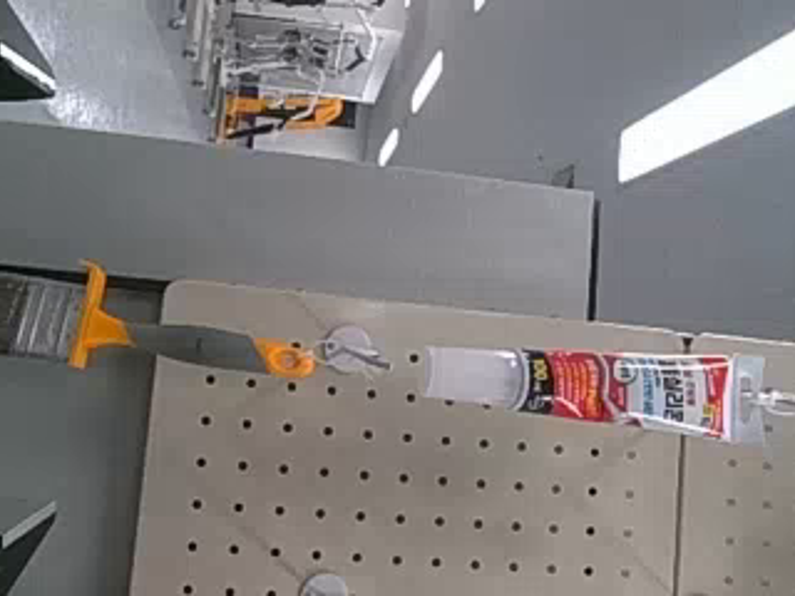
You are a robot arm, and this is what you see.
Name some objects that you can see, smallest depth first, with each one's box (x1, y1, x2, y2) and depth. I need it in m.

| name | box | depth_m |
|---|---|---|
| metal pegboard hook | [316, 325, 393, 380] | 0.367 |
| beige pegboard | [132, 283, 681, 596] | 0.377 |

